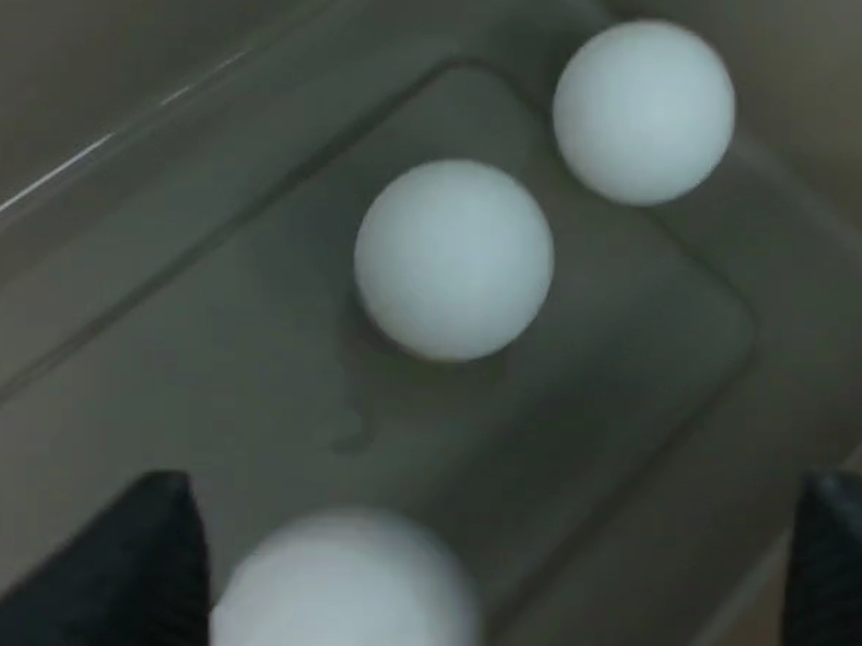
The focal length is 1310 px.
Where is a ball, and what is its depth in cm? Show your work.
Pixel: (645, 111)
Edge pixels: (578, 177), (708, 47)
Apparent size = √((708 - 578)² + (177 - 47)²) = 184 px
Real size ≈ 4.0 cm
Distance from the camera = focal length · real size / apparent size = 1310 · 4.0 / 184 = 28.5 cm
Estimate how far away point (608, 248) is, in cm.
30.3
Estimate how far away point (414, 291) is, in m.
0.258
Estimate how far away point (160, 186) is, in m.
0.290
